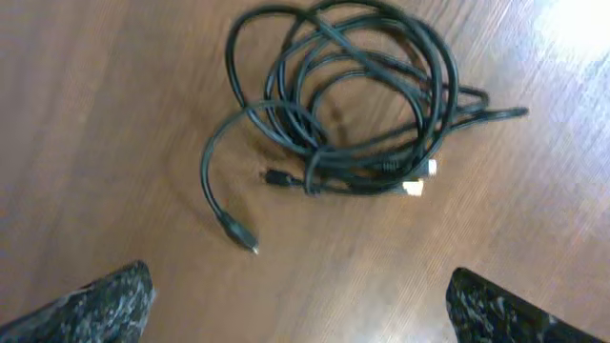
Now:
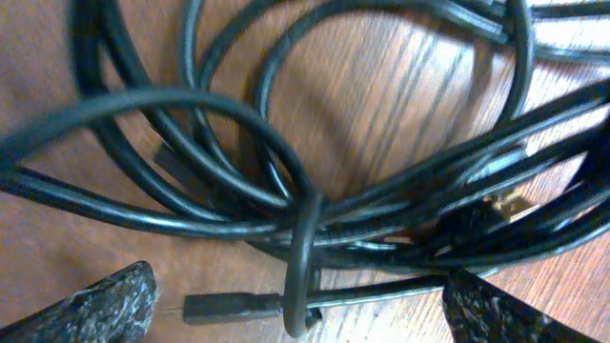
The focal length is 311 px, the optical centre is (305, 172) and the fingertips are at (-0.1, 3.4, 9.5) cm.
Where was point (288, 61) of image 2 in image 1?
[328, 92]
